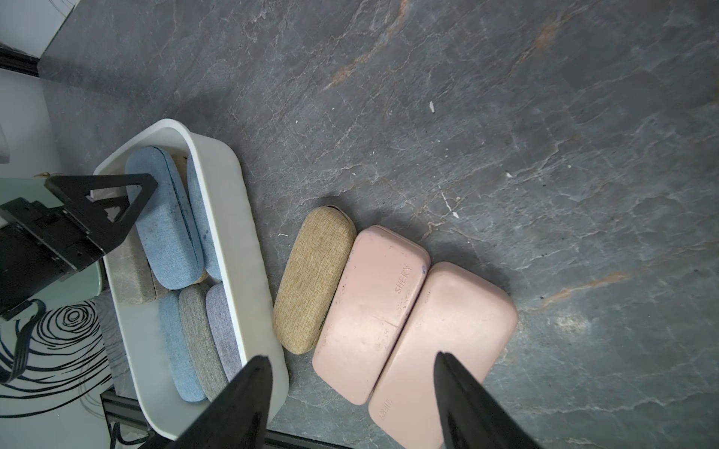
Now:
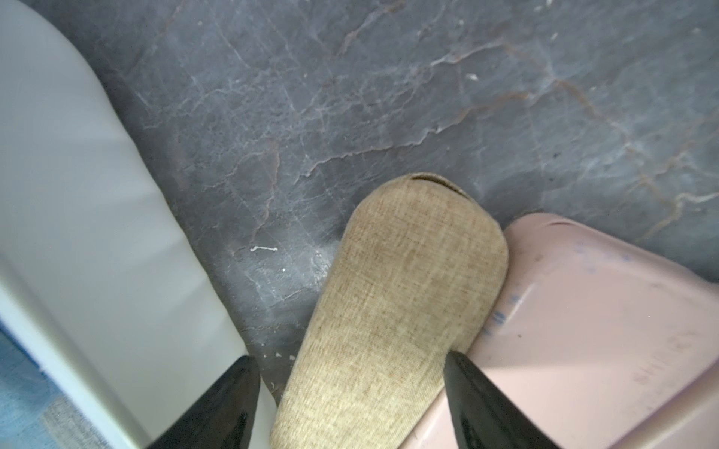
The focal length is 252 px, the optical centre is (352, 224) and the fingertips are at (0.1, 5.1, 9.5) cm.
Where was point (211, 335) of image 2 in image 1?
[255, 265]
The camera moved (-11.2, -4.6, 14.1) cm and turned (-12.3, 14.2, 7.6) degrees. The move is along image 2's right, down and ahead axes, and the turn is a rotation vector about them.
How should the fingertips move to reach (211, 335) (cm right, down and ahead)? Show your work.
Match in image 1: (255, 265)
Lens distortion: small
Without the rotation = (255, 265) rotated by (12.3, -14.2, -7.6) degrees = (180, 231)
Parallax in y = 231 - 335 = -104 px
Pixels from centre = 231 - 224 = 7 px
Depth = (focal length * move down - pixels from centre * move ahead) / parallax = (252 * (-4.6) - 7 * 14.1) / (-104) = (-1159.2 - 98.7) / (-104) = -1257.9 / (-104) = 12.1 cm
Right of the camera ≈ -6.8 cm
Down from the camera ≈ 5.0 cm
From the fingertips = (right, down, depth) - fingertips = (-6.8, 5.0, 12.1) - (0.1, 5.1, 9.5) = (-6.9, -0.1, 2.6) cm
If I closed now, would that point be between the fingertips? no
